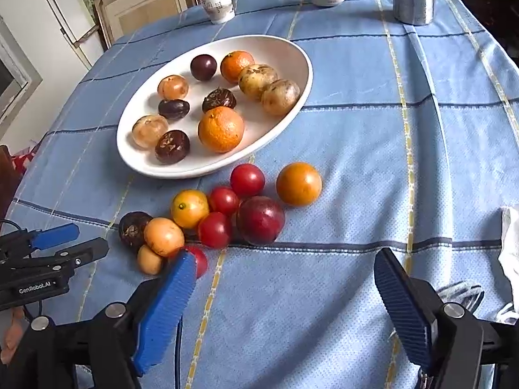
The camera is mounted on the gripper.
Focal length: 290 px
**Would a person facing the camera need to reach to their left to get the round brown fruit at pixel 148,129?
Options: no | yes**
no

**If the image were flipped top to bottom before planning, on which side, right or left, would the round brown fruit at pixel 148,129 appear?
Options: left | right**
left

